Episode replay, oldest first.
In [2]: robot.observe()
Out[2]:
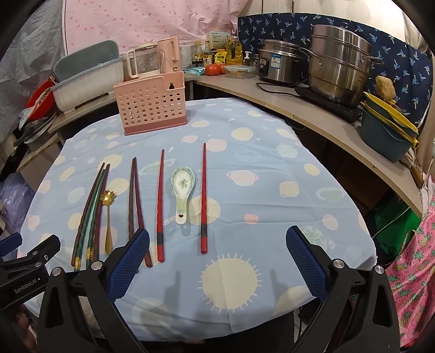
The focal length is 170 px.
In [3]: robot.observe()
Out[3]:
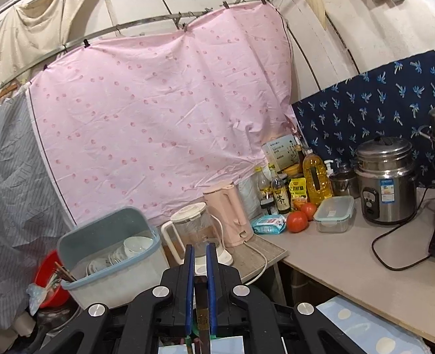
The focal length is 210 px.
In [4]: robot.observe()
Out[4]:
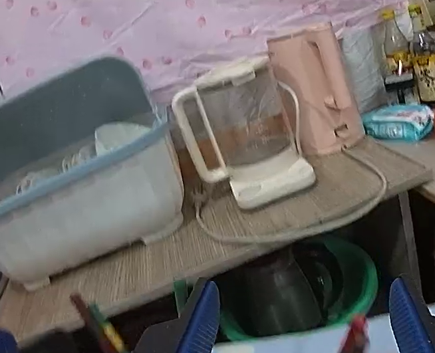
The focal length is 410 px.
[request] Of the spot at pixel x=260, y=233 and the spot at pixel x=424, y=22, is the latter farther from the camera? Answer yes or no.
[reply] yes
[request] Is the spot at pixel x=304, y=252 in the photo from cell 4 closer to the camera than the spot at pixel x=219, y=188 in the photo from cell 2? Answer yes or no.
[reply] no
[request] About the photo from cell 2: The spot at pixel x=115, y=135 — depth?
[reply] 0.414 meters
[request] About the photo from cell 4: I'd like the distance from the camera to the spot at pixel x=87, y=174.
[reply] 0.612 meters
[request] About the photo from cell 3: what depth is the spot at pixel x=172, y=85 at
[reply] 0.900 meters
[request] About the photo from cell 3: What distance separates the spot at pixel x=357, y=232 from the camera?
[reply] 0.584 meters
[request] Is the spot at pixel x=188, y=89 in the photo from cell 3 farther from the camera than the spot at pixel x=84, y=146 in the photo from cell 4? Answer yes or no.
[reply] yes
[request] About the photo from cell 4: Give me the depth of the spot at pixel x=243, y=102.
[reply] 0.677 meters
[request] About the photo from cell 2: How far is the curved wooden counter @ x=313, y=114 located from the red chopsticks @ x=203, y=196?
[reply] 0.467 meters
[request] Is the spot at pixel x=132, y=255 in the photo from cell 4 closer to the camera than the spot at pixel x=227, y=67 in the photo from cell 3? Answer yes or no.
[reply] yes
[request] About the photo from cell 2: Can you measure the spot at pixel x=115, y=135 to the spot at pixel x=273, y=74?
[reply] 0.786 meters
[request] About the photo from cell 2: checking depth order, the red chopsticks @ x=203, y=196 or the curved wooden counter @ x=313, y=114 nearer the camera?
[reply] the red chopsticks
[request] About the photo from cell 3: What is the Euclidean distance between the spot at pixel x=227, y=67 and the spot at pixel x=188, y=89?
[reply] 0.251 meters
